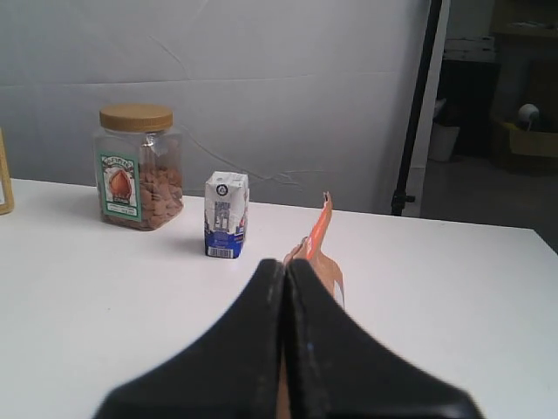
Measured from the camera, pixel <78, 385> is 36.3 cm away.
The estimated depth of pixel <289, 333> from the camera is 9.8 cm.
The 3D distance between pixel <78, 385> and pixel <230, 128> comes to 66.8 cm.
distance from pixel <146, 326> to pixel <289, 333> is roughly 37.7 cm
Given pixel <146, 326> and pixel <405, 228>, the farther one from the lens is pixel <405, 228>.
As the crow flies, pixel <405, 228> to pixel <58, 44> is 78.9 cm.
